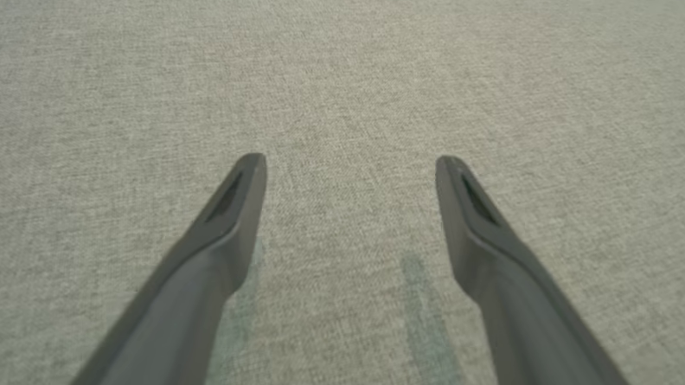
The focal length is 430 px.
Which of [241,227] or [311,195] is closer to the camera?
[241,227]

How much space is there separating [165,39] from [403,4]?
13.9 centimetres

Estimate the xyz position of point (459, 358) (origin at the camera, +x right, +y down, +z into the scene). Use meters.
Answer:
(0.029, 0.041, 0.110)

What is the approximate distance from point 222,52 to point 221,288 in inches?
5.21

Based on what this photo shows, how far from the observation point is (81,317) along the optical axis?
10.3cm

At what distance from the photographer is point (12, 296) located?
0.103 metres

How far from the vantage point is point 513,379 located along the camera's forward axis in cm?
6.8

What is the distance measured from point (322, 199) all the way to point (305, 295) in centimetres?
3.2

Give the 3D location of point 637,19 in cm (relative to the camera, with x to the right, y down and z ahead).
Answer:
(20.5, -11.9, 28.2)

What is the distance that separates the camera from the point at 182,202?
0.417 feet

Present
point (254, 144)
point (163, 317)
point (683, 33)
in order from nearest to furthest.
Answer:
point (163, 317), point (254, 144), point (683, 33)

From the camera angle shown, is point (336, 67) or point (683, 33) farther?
point (683, 33)

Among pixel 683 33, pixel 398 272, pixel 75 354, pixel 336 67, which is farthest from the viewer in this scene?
pixel 683 33

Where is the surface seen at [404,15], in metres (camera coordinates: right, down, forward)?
(0.035, -0.101, 0.232)

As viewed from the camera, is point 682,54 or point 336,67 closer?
point 336,67

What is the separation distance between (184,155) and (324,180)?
0.047 meters

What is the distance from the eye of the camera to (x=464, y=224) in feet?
0.275

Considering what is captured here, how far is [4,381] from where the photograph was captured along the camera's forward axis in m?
0.092

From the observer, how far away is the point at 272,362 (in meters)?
0.103

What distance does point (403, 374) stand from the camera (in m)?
0.106

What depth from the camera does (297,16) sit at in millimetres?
216

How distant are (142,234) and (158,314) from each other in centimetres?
5.9

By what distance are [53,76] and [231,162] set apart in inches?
3.39
